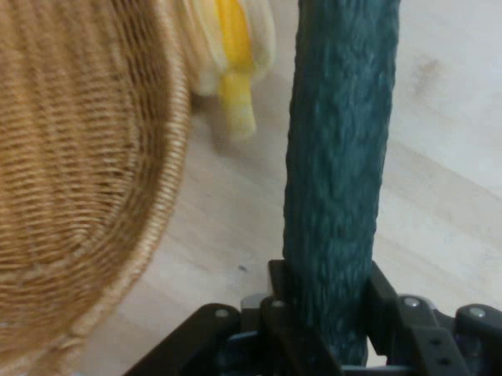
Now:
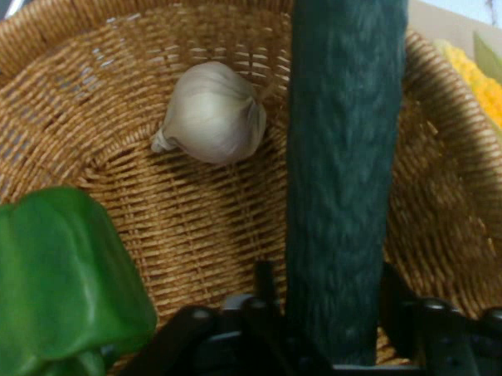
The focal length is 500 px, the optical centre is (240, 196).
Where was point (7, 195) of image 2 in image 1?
out of view
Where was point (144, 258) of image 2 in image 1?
out of view
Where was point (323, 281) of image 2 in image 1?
moved
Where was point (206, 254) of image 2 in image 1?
out of view
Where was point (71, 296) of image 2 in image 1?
out of view
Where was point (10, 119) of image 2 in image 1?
out of view
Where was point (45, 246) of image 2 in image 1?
out of view
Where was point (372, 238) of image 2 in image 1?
moved
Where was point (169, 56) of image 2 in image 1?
out of view
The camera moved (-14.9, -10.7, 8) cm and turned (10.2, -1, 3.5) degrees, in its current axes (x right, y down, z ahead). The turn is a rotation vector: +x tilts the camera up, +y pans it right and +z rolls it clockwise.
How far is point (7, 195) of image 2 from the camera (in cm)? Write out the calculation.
Same point in image 1: out of view, so can't triangulate
Depth ≈ 26.0 cm
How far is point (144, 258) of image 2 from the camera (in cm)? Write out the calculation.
Same point in image 1: out of view, so can't triangulate
Depth ≈ 25.9 cm
